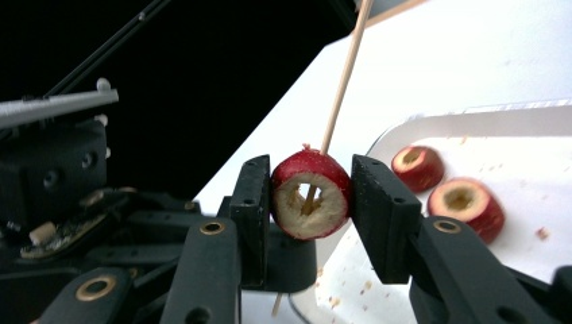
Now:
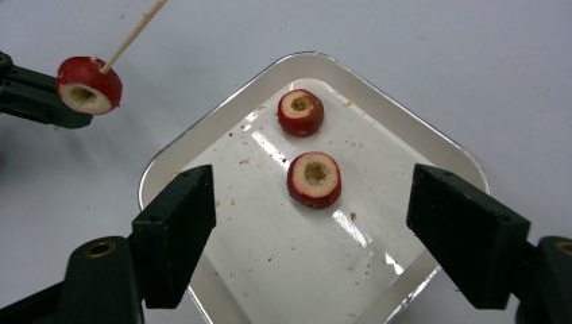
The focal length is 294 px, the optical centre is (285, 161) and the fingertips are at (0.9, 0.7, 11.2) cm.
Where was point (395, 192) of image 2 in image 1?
out of view
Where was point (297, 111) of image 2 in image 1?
[411, 163]
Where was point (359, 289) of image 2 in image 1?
out of view
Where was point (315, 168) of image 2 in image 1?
[456, 199]
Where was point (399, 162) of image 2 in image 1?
[565, 156]
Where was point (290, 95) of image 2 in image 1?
[398, 155]
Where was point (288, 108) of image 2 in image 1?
[401, 165]
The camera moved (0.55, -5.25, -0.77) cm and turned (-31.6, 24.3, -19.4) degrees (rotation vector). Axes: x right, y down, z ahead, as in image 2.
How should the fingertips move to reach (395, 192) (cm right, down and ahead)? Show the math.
Match in image 1: out of view, so can't triangulate
Estimated depth ≈ 16.2 cm
Right of the camera = (x − centre x) × depth / focal length = (395 − 285) × 16.2 / 294 = 6.1 cm
Down from the camera = (y − centre y) × depth / focal length = (192 − 161) × 16.2 / 294 = 1.7 cm
Offset = (right, down, depth) − fingertips = (6.1, 1.7, 16.2) − (0.9, 0.7, 11.2) = (5.2, 1.0, 5.0) cm
Between the fingers? no
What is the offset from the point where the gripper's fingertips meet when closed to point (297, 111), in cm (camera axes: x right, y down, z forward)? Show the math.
Match in image 1: (411, 163)
Lens distortion: small
Without the rotation = (411, 163) rotated by (31.6, -24.3, 19.4) degrees = (307, 17)
Disparity in y = 17 − 111 = -94 px
Pixels from centre = 17 − 161 = -144 px
Depth = (focal length × move down − pixels from centre × move ahead) / disparity = (294 × (-5.25) − (-144) × (-0.77)) / (-94) = (-1543.5 − 110.88) / (-94) = -1654.38 / (-94) = 17.6 cm
Right of the camera = (x − centre x) × depth / focal length = (297 − 285) × 17.6 / 294 = 0.7 cm
Down from the camera = (y − centre y) × depth / focal length = (111 − 161) × 17.6 / 294 = -3.0 cm
Offset = (right, down, depth) − fingertips = (0.7, -3.0, 17.6) − (0.9, 0.7, 11.2) = (-0.2, -3.7, 6.4) cm
Between the fingers? no
